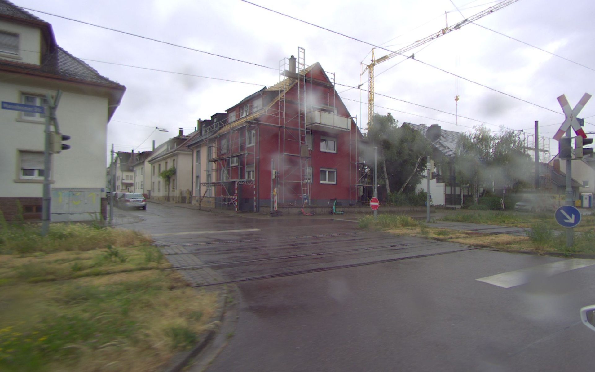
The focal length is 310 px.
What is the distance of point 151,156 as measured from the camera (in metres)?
52.0

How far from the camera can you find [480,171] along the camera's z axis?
3411 cm

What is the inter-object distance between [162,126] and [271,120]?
10.9 meters

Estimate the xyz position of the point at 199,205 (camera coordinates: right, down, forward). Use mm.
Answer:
(-9201, 1519, 27889)

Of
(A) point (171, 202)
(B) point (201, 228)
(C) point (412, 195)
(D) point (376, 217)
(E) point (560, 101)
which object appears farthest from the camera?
(A) point (171, 202)

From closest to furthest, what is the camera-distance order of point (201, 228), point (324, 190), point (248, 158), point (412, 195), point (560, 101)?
point (560, 101) → point (201, 228) → point (248, 158) → point (324, 190) → point (412, 195)

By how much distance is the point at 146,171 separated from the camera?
6065 centimetres

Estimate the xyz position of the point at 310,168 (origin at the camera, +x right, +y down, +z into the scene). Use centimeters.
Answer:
(89, -165, 2609)

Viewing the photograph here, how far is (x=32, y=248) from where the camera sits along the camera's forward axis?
299 inches

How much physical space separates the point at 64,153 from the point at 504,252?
768 inches

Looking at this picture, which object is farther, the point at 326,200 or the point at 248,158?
the point at 326,200

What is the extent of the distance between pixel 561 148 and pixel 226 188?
246ft

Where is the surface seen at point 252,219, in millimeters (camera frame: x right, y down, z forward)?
(-3512, 2267, 22759)

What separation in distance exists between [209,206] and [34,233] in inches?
724

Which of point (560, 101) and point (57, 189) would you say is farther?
point (57, 189)

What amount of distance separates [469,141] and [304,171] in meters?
20.9

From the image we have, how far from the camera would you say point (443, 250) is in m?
7.94

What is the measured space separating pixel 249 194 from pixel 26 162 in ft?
43.6

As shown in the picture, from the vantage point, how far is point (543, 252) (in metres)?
8.02

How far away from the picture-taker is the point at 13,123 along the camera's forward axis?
47.6 feet

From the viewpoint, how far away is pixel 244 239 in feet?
79.4

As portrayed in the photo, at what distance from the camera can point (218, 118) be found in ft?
103

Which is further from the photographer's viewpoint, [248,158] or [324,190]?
[324,190]
